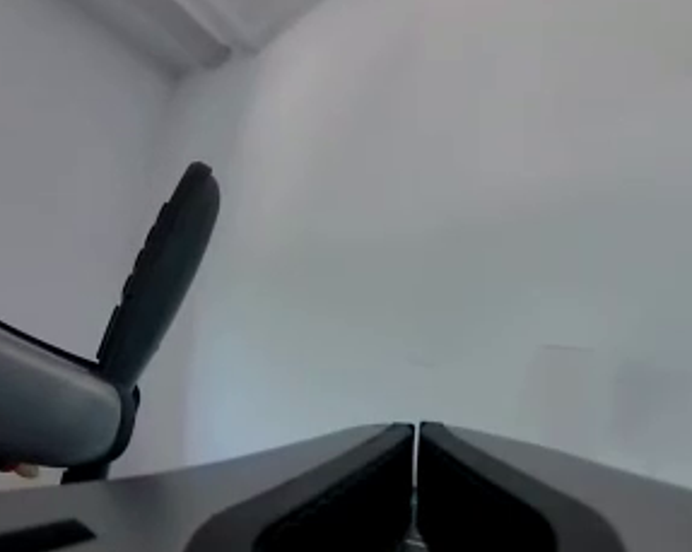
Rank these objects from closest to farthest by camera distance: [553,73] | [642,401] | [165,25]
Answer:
[642,401] < [553,73] < [165,25]

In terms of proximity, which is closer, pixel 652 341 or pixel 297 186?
pixel 652 341

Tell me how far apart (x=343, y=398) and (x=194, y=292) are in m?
0.615

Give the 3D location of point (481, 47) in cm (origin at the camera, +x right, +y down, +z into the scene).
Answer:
(33.8, -61.3, 81.3)

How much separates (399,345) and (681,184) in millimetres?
743

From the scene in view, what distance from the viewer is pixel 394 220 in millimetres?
877

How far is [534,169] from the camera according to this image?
0.723 m

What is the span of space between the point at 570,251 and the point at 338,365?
0.606m

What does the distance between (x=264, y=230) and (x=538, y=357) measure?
807mm

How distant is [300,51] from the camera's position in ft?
3.657

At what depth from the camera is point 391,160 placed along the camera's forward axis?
898mm

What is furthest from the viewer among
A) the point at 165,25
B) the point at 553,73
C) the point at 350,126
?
the point at 165,25

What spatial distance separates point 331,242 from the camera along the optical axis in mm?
955

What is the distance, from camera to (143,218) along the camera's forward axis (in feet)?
4.563

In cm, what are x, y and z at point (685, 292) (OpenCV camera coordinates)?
(68.4, 4.7, 54.3)

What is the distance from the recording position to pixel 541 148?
718 millimetres

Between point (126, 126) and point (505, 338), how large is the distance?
1.556m

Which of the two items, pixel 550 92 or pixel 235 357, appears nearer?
pixel 550 92

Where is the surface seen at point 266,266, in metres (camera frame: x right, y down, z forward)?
(-0.226, -0.026, 1.049)

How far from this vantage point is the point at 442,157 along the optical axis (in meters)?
0.833

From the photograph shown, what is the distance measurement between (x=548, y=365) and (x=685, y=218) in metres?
0.442

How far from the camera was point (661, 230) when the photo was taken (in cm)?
57.7
